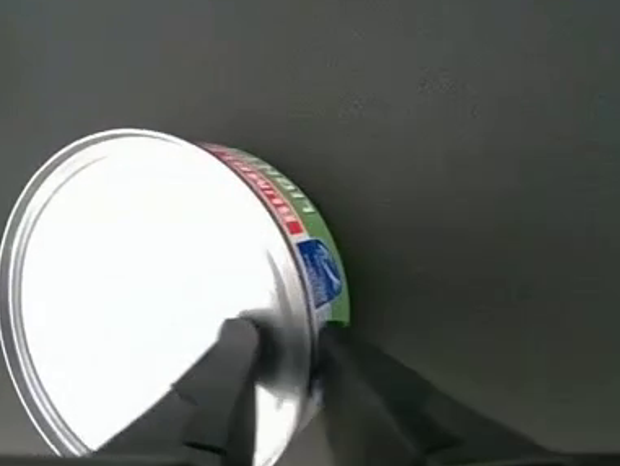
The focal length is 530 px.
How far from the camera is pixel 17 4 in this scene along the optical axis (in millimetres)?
150

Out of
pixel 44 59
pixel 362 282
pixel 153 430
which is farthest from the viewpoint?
pixel 44 59

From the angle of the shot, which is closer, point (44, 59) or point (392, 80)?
point (392, 80)

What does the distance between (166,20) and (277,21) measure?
0.101 feet

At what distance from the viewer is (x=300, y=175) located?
0.411ft

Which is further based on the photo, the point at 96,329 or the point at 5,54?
the point at 5,54

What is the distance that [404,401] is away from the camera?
0.072 m

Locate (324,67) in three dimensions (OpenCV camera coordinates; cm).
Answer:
(0.3, -3.7, 12.2)

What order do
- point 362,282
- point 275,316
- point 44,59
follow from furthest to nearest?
1. point 44,59
2. point 362,282
3. point 275,316

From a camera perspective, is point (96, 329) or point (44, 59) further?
point (44, 59)

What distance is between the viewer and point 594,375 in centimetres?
10.8

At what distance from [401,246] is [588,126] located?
0.041 m

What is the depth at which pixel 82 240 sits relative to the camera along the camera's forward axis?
0.116m

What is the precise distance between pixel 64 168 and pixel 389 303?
3.10 inches

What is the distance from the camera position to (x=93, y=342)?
11.7 centimetres

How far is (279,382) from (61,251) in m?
0.061

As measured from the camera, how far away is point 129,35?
0.138 m

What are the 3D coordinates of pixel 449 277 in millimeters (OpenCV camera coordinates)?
(29, 10, 116)

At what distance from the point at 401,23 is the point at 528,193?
43mm

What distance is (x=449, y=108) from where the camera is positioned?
0.114 meters

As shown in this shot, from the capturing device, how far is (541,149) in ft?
0.357

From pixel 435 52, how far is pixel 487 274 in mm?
47

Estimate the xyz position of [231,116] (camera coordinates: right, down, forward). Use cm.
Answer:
(-1.9, -2.8, 13.0)
